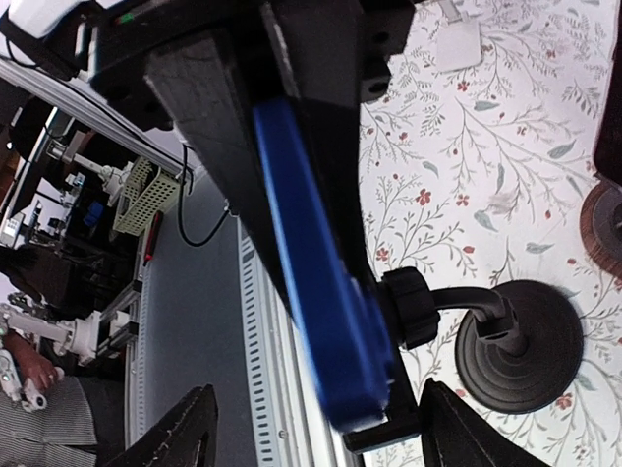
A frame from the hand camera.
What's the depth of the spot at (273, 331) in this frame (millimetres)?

I'd estimate 415mm.

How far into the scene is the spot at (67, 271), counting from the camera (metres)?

The camera is 2.388m from the spot at (67, 271).

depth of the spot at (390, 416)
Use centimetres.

The camera is 9.1cm from the spot at (390, 416).

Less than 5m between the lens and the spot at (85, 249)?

Yep.

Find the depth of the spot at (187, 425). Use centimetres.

Estimated at 7.2cm.

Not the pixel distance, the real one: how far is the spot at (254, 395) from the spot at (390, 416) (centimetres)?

~35.1cm

